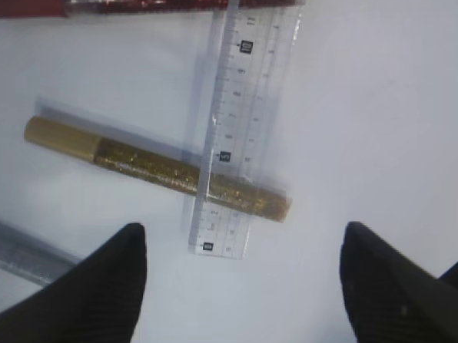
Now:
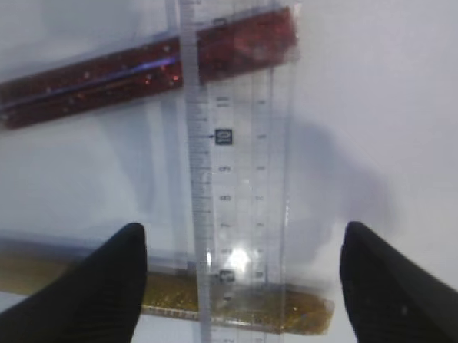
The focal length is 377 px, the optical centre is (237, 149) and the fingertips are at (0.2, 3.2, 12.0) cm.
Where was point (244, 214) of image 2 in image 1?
[247, 109]
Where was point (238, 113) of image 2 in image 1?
[259, 31]
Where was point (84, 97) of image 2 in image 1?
out of view
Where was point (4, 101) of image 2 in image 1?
out of view
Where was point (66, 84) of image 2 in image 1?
out of view
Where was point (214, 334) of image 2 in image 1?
[205, 205]
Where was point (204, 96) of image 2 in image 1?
[239, 14]
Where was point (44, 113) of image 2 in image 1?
[128, 4]
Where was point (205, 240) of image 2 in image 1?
[216, 125]
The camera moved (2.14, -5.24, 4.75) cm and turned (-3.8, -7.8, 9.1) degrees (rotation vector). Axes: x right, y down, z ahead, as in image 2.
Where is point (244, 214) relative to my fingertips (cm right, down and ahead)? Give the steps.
Match in image 1: (247, 109)
Lens distortion: small
Without the rotation = (247, 109) rotated by (3.8, 7.8, -9.1) degrees = (290, 78)
Disparity in y = 78 - 214 = -136 px
Pixels from centre = 78 - 149 = -71 px
Depth = (focal length · move down - pixels from centre · move ahead) / disparity = (377 · (-5.24) - (-71) · 4.75) / (-136) = (-1975.48 - (-337.25)) / (-136) = -1638.23 / (-136) = 12.0 cm
Right of the camera = (x - centre x) · depth / focal length = (244 - 237) · 12.0 / 377 = 0.2 cm
Down from the camera = (y - centre y) · depth / focal length = (214 - 149) · 12.0 / 377 = 2.1 cm
Offset = (right, down, depth) - fingertips = (0.2, 2.1, 12.0) - (0.2, 3.2, 12.0) = (0.0, -1.1, 0.0) cm
Is that point where the fingertips would close? yes
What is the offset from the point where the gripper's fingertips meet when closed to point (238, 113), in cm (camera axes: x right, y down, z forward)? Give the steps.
Match in image 1: (259, 31)
Lens distortion: small
Without the rotation = (259, 31) rotated by (3.8, 7.8, -9.1) degrees = (290, -5)
Disparity in y = -5 - 113 = -118 px
Pixels from centre = -5 - 149 = -154 px
Depth = (focal length · move down - pixels from centre · move ahead) / disparity = (377 · (-5.24) - (-154) · 4.75) / (-118) = (-1975.48 - (-731.5)) / (-118) = -1243.98 / (-118) = 10.5 cm
Right of the camera = (x - centre x) · depth / focal length = (238 - 237) · 10.5 / 377 = 0.0 cm
Down from the camera = (y - centre y) · depth / focal length = (113 - 149) · 10.5 / 377 = -1.0 cm
Offset = (right, down, depth) - fingertips = (0.0, -1.0, 10.5) - (0.2, 3.2, 12.0) = (-0.2, -4.2, -1.5) cm
Is that point where the fingertips would close? no
